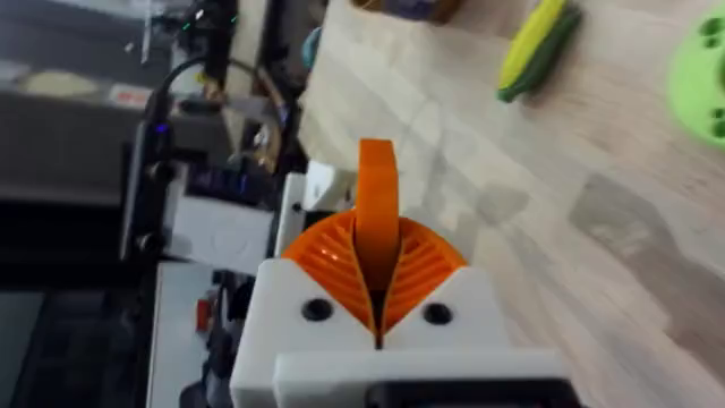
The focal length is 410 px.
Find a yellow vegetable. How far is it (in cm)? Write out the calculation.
Pixel: (535, 42)
Opposite edges: (513, 38), (554, 62)
Size in the image = √((554 − 513)² + (62 − 38)²) = 48 px
Actual size ≈ 3.9 cm
Distance from the camera = focal length × actual size / size in the image = 410 × 3.9 / 48 = 33.3 cm
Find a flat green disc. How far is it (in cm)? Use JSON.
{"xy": [700, 78], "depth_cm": 23.1}
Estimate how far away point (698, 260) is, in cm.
24.2
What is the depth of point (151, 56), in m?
4.133
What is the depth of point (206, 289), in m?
2.557
